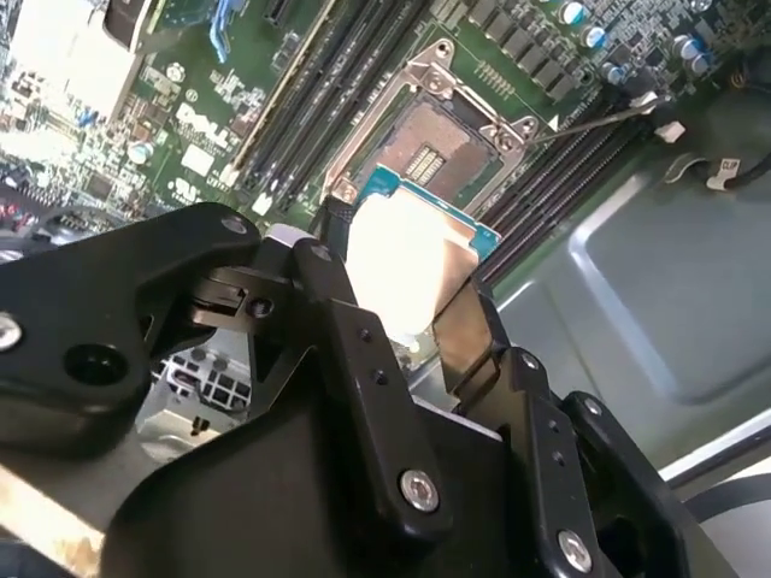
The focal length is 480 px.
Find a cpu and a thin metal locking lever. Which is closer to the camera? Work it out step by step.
Cpu: pixel (404, 270), depth ≈ 14.7 cm
Thin metal locking lever: pixel (612, 118), depth ≈ 21.8 cm
Compare the depths: 14.7 < 21.8
Closer to the camera: cpu
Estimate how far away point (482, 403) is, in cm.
11.8
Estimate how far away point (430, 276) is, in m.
0.15
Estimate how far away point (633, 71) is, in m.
0.22
